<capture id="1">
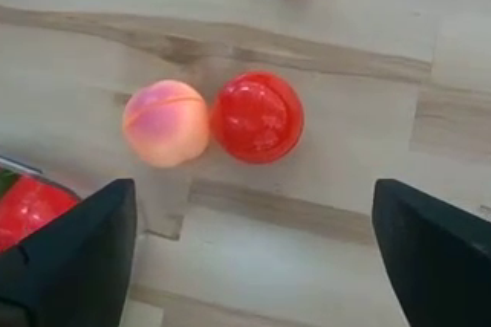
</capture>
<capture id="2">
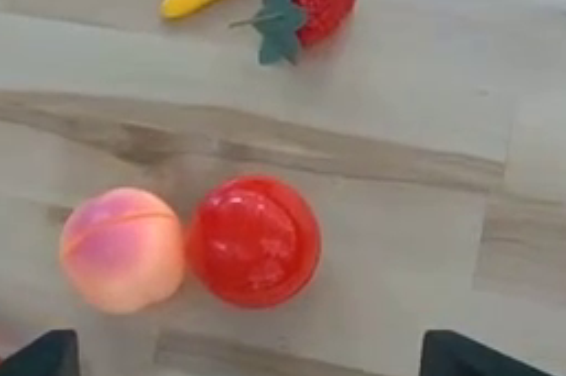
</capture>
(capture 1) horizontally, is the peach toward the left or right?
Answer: left
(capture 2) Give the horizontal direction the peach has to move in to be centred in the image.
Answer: right
